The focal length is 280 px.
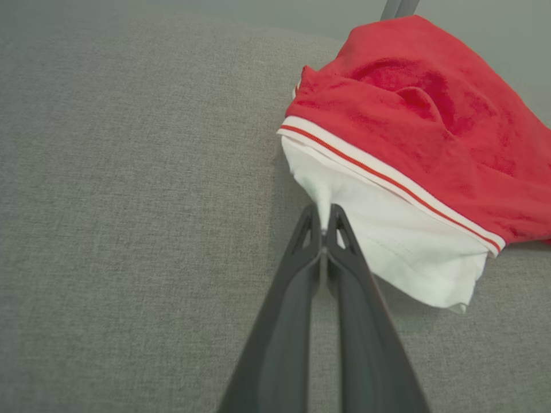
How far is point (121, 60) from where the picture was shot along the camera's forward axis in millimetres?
259

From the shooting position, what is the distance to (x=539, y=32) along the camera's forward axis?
557mm

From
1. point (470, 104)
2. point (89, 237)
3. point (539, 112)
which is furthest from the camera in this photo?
point (539, 112)

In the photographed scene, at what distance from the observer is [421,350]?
0.517ft

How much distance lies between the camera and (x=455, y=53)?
249 mm

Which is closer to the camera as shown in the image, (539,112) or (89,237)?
(89,237)

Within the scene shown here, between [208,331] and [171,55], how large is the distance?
0.816 ft

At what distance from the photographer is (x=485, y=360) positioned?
0.158m

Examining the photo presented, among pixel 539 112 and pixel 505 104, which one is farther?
pixel 539 112

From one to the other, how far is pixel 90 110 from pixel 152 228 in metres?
0.115

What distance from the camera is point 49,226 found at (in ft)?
0.565

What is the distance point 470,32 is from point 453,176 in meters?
0.646

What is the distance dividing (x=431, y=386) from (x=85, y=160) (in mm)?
257

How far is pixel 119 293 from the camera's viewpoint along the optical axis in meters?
0.159

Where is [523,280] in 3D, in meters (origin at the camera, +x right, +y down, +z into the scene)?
(0.183, 0.055, 0.183)

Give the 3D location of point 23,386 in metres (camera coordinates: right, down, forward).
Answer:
(-0.117, 0.083, 0.138)

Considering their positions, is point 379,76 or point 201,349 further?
point 379,76

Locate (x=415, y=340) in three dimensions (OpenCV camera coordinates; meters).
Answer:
(0.084, 0.081, 0.160)

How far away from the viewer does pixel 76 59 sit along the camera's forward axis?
25.4 centimetres

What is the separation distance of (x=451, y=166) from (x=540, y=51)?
75.8 cm

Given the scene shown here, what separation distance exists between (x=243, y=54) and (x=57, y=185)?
20.6cm

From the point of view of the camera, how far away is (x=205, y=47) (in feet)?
0.950

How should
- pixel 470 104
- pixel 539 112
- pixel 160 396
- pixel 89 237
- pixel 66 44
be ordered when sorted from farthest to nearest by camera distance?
pixel 539 112, pixel 66 44, pixel 470 104, pixel 89 237, pixel 160 396
